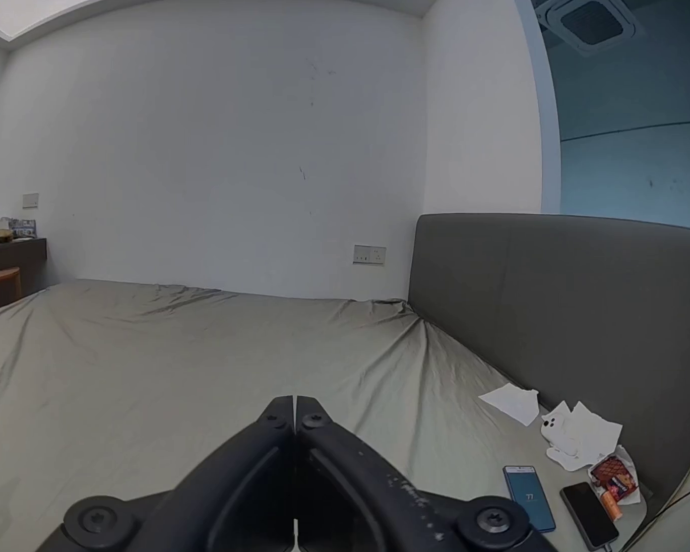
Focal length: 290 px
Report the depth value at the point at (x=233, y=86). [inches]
48 in
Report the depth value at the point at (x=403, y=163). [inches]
59 in
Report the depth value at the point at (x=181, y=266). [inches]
53 in
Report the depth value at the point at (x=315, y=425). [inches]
3 in
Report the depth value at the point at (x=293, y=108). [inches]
52 in
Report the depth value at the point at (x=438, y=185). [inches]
55 in
